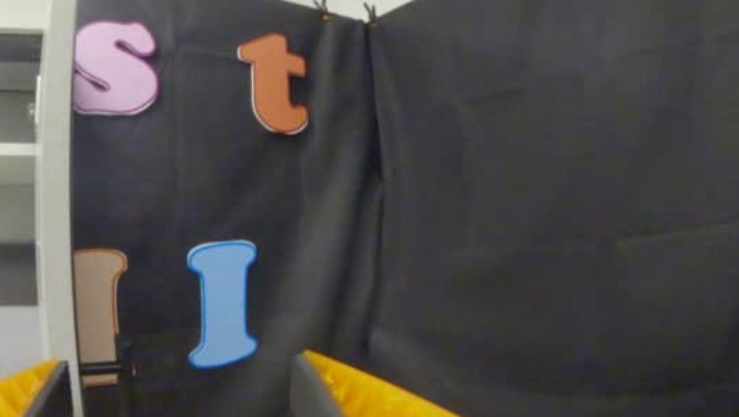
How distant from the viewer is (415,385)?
97.1 cm

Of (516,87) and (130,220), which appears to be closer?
(130,220)

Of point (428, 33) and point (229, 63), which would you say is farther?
point (428, 33)

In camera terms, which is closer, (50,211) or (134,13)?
(50,211)

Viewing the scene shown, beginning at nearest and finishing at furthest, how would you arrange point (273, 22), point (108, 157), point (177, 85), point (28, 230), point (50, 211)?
1. point (50, 211)
2. point (28, 230)
3. point (108, 157)
4. point (177, 85)
5. point (273, 22)

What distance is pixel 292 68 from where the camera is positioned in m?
1.044

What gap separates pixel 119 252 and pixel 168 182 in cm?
18.7

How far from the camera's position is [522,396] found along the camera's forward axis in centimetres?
81.0

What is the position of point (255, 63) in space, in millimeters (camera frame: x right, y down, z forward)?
(-252, -390, 974)

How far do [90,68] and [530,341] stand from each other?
1.069 metres

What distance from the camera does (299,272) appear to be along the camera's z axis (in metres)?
0.974

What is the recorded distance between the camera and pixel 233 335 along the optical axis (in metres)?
0.873

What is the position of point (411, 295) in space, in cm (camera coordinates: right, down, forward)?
(10.9, 22.5, 103.0)

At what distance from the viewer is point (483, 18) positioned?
0.981 metres

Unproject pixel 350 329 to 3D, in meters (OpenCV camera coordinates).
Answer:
(-0.028, 0.323, 1.042)

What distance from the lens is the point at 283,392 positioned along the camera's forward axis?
3.083 feet

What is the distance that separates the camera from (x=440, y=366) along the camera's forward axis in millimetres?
944

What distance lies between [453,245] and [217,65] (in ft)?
2.282

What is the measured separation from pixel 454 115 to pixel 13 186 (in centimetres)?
93.3

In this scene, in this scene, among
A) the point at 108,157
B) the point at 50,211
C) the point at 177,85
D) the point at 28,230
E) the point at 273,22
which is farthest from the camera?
the point at 273,22

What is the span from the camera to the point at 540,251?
0.856 metres

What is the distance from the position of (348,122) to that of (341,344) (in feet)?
1.998

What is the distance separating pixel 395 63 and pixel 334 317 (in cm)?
74.6
